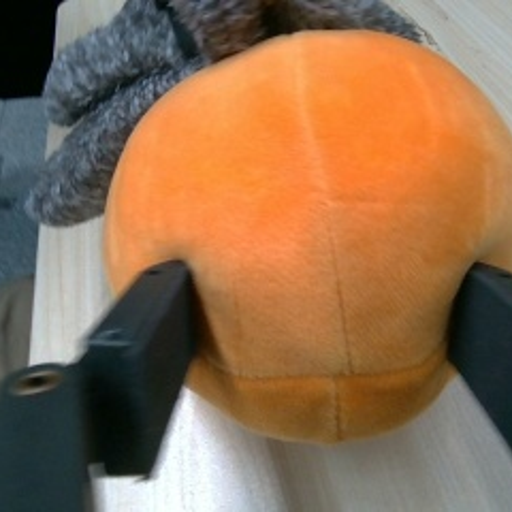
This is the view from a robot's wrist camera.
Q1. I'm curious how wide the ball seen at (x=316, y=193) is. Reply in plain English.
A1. A gripper closing on the ball seen at (x=316, y=193) needs an opening of about 2.9 in.

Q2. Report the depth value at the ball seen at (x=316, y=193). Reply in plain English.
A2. The range from the camera to the ball seen at (x=316, y=193) is 3.1 in.

